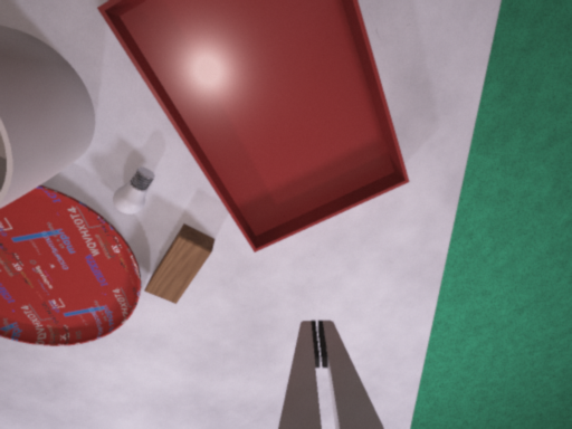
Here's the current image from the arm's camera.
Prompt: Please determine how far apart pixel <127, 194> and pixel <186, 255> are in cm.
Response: 5.7

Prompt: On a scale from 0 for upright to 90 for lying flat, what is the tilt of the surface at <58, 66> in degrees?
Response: 4

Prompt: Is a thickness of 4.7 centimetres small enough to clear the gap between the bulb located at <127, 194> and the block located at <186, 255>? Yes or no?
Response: no

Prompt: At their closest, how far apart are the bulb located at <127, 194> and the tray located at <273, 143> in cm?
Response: 3.4

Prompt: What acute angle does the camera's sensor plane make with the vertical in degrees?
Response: 63

